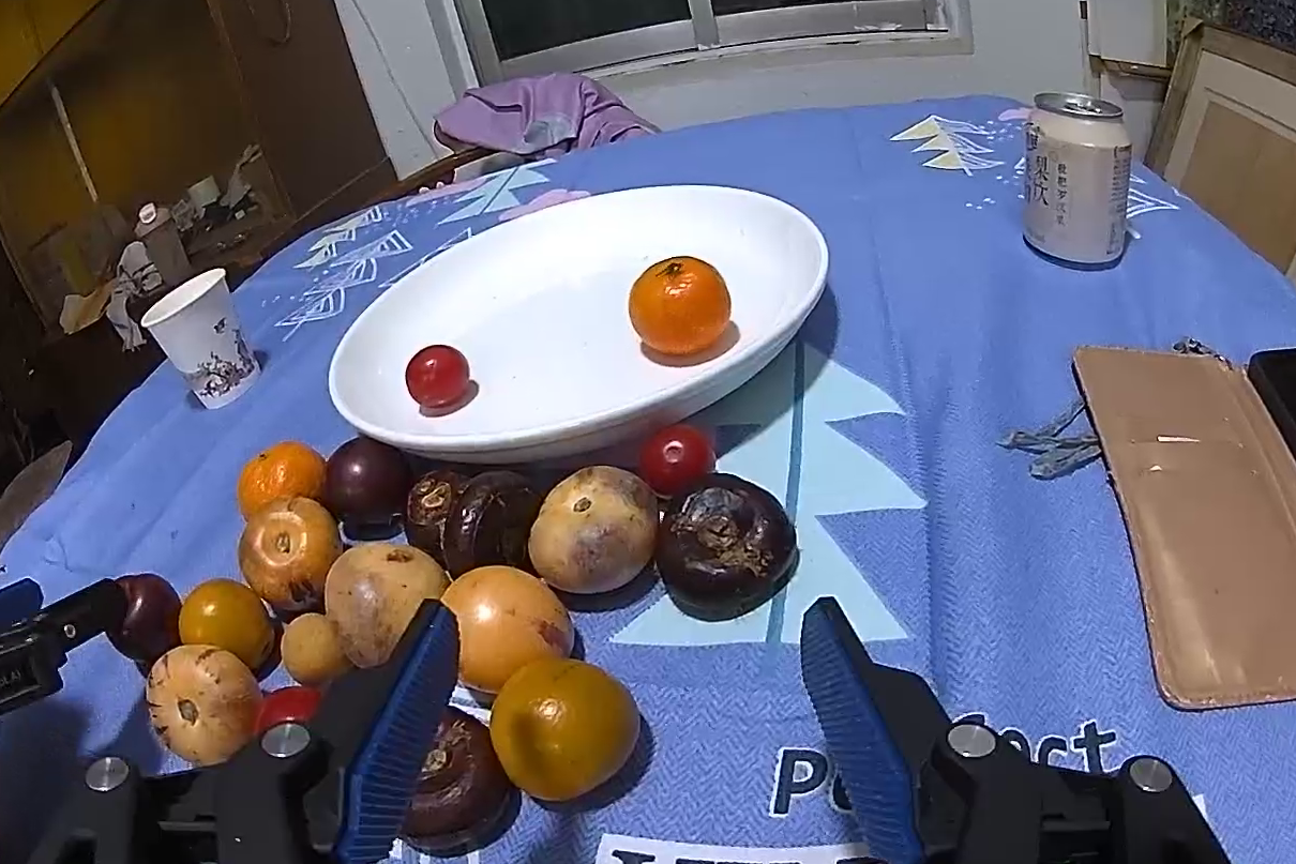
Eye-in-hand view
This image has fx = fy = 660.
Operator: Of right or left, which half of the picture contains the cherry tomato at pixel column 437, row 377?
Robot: Left
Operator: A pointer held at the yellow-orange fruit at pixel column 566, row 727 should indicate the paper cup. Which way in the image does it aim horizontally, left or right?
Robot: Left
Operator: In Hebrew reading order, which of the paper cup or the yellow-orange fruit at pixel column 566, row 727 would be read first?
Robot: The yellow-orange fruit
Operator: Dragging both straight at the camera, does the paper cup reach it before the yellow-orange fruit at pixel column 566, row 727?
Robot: No
